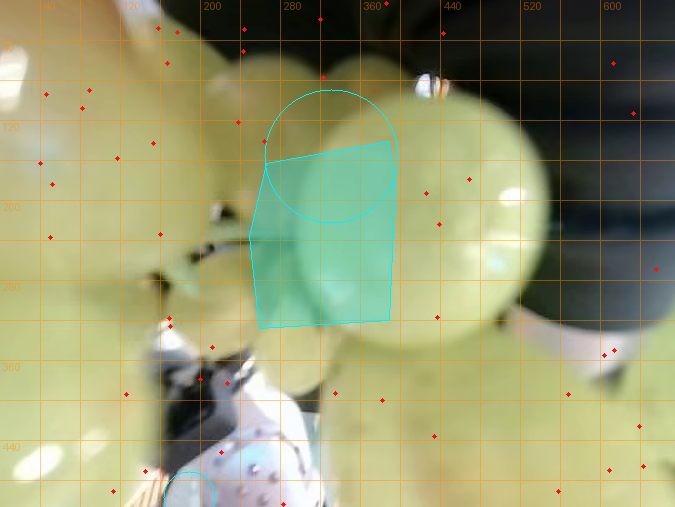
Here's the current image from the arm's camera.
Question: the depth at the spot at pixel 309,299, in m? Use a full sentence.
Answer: The scene depth at the spot at pixel 309,299 is 0.063 m.

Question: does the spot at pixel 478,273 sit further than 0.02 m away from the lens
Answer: yep

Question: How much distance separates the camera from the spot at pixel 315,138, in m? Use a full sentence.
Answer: The depth of the spot at pixel 315,138 is 0.062 m.

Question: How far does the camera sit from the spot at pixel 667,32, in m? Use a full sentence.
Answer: Measured from the camera, the spot at pixel 667,32 is 0.038 m away.

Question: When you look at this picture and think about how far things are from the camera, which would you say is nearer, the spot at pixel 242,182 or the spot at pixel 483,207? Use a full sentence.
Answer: Of the spot at pixel 242,182 and the spot at pixel 483,207, the lower depth value goes to the spot at pixel 483,207.

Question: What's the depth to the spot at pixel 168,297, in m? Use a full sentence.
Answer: The z-distance from the camera to the spot at pixel 168,297 is 0.053 m.

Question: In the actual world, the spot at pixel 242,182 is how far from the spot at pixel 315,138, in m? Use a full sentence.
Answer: Measured in 3D, the distance from the spot at pixel 242,182 to the spot at pixel 315,138 is 0.017 m.

